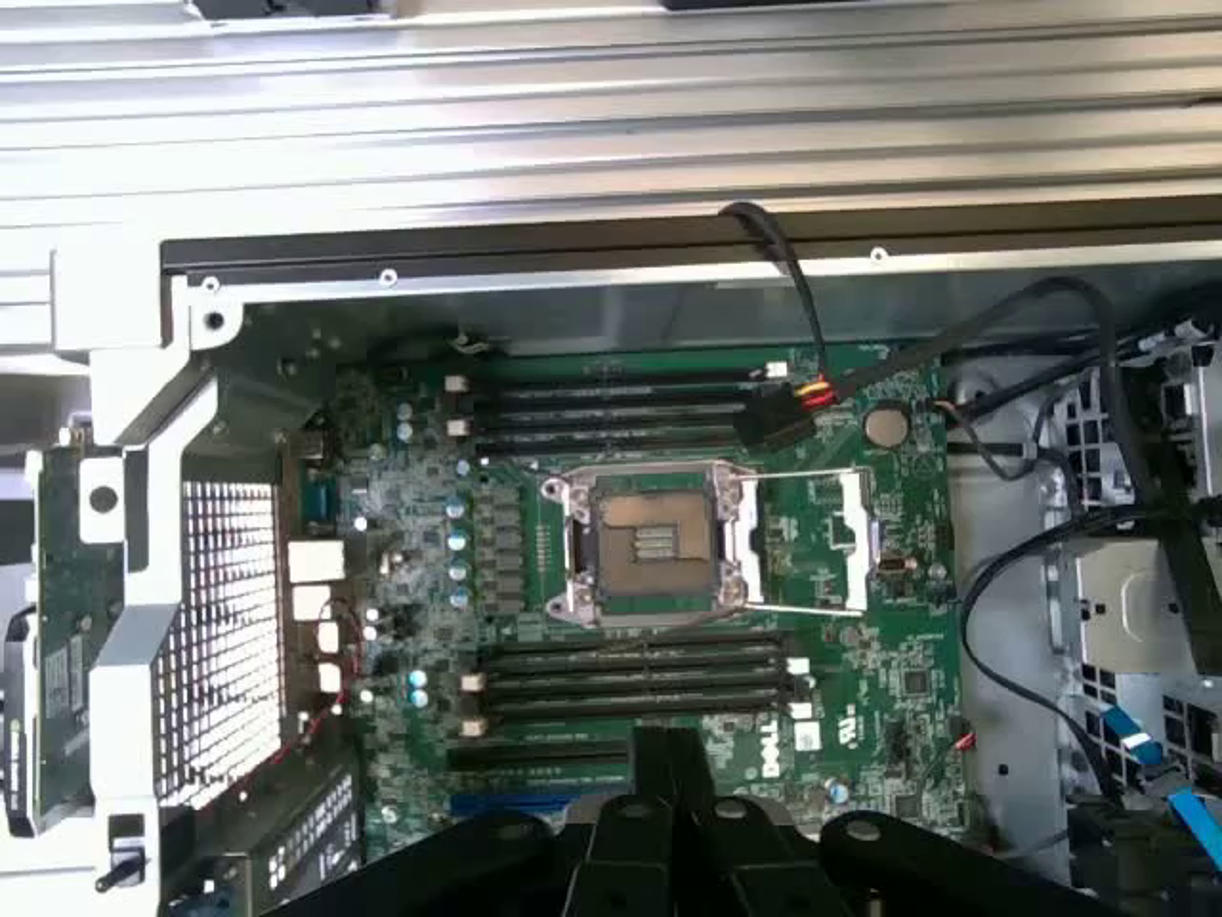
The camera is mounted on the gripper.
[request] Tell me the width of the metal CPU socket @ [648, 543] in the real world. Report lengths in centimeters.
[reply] about 8.5 cm
